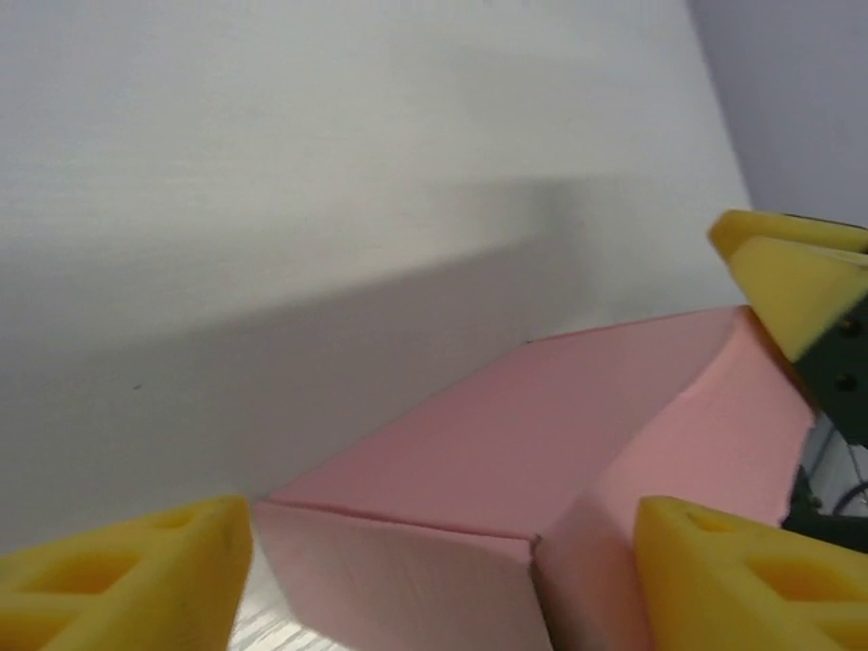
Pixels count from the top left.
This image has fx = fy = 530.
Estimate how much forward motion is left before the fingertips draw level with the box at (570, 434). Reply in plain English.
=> About 3 cm.
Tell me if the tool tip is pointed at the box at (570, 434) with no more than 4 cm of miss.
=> yes
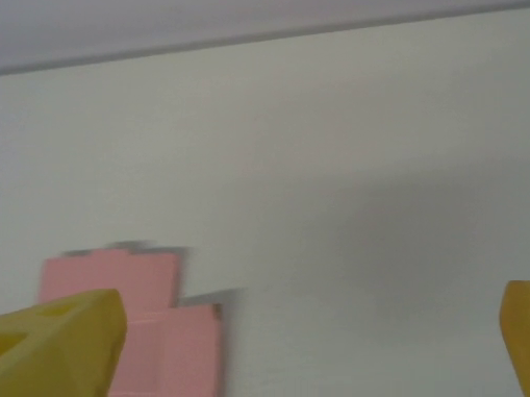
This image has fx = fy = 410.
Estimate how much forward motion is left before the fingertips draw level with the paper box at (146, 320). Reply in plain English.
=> About 11 cm.
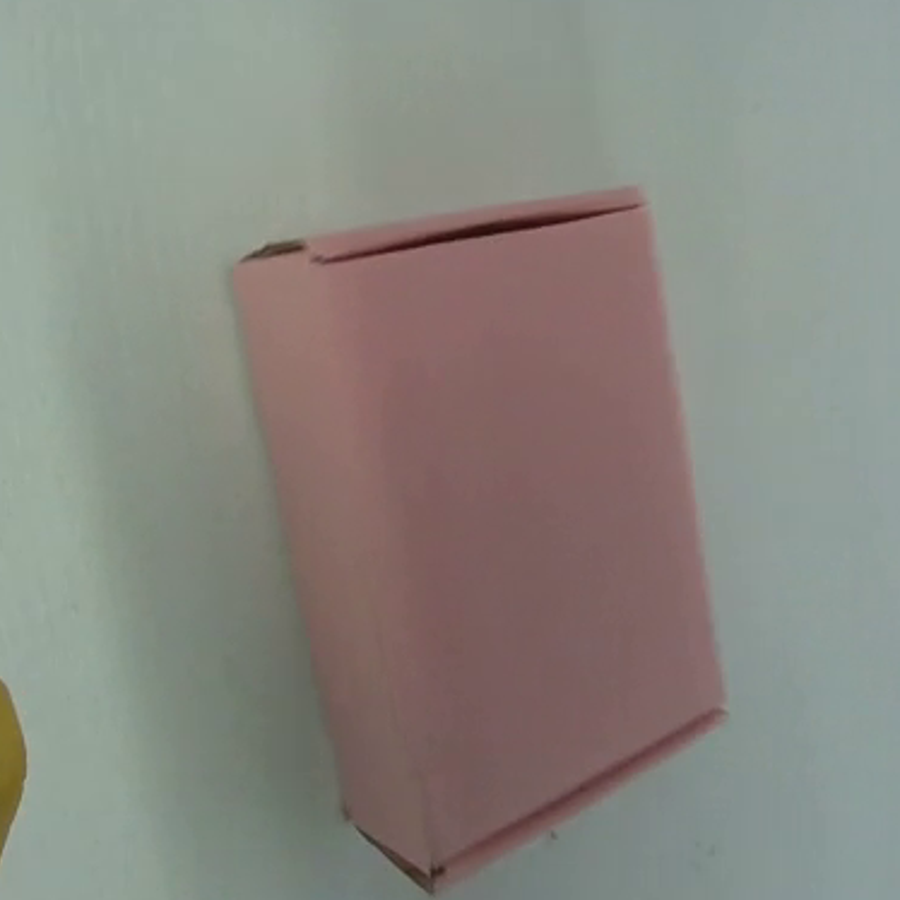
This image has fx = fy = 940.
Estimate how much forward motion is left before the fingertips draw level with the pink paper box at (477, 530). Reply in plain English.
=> About 10 cm.
